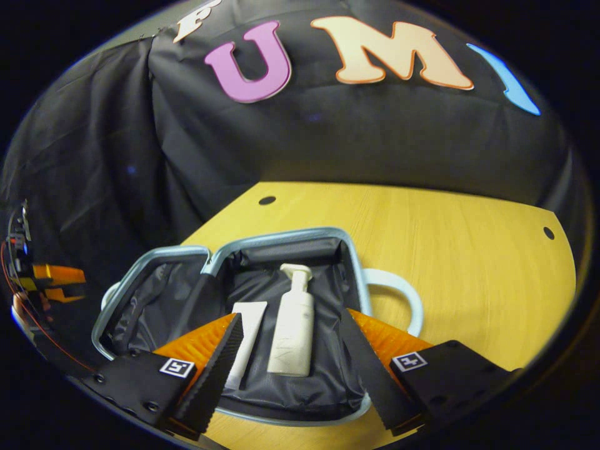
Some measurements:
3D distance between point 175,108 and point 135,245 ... 669 mm.
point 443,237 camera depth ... 334 mm.
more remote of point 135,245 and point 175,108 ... Point 135,245.
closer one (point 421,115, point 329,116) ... Point 421,115.
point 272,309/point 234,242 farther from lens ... Point 234,242.
